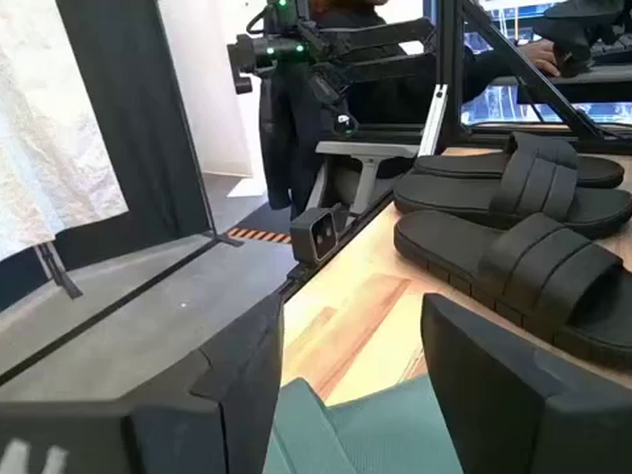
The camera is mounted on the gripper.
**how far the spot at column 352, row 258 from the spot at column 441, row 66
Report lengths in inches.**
Looks like 17.0in.

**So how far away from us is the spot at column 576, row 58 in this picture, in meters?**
The depth is 0.593m.

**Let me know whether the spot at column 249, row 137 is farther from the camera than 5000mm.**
nope

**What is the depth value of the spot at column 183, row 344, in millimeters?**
Around 1649mm.

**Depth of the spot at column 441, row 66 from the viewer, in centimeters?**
I'd say 71.3cm.

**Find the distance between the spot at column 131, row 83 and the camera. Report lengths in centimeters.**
The spot at column 131, row 83 sits about 185.6cm away.

